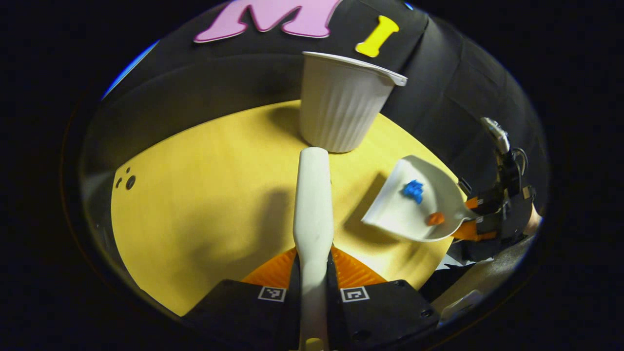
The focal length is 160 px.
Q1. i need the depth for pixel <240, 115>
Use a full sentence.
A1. Pixel <240, 115> is at a depth of 0.407 meters.

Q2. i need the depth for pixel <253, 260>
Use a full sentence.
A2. Pixel <253, 260> is at a depth of 0.201 meters.

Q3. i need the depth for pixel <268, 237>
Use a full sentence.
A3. Pixel <268, 237> is at a depth of 0.230 meters.

